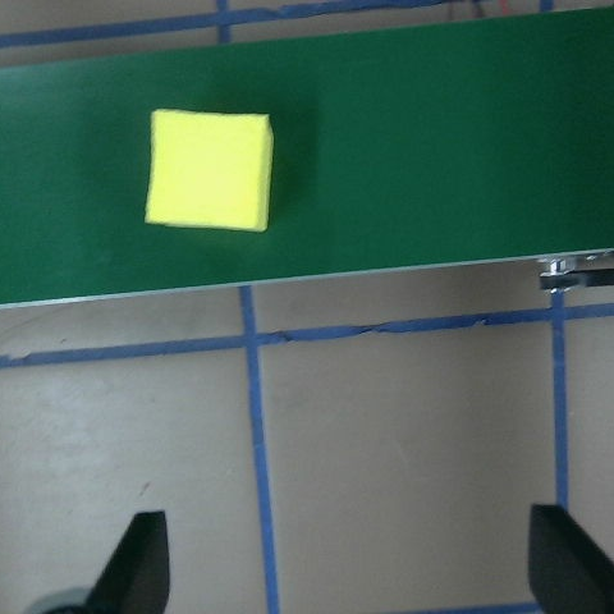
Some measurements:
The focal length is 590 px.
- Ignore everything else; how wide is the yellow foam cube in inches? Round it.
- 3 inches
